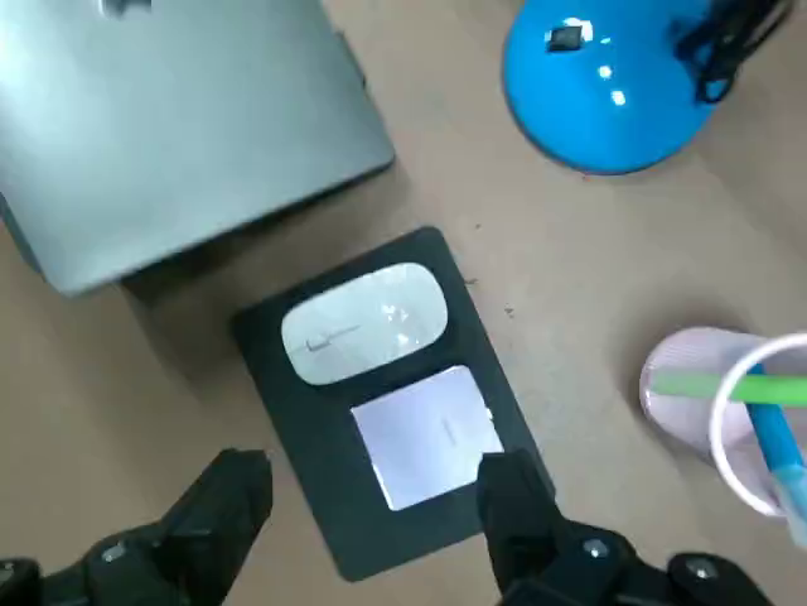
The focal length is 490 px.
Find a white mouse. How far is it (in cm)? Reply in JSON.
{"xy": [367, 338], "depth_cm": 30.9}
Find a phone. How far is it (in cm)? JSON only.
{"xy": [425, 433], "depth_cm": 33.2}
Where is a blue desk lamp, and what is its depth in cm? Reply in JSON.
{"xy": [604, 76], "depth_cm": 30.8}
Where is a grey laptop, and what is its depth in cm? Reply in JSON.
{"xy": [178, 114], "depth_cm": 27.9}
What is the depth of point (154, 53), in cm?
28.0
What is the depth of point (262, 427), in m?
0.341
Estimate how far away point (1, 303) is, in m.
0.354
